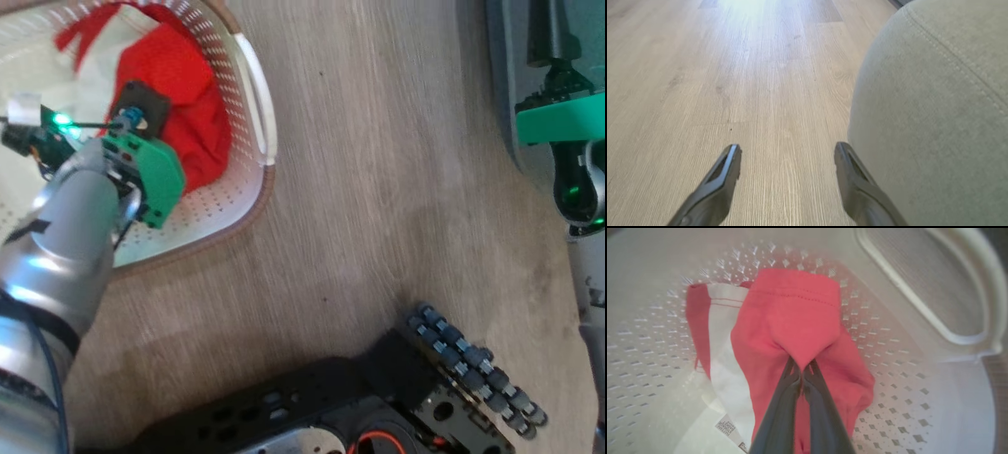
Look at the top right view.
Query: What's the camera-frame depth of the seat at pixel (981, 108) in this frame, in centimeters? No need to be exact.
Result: 17 cm
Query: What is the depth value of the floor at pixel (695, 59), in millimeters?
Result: 871 mm
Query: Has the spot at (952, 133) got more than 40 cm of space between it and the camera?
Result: no
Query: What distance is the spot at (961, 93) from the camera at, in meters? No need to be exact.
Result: 0.19 m
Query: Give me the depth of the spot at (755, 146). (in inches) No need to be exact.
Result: 22 in
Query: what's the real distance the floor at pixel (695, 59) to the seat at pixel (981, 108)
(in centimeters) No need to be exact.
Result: 91 cm
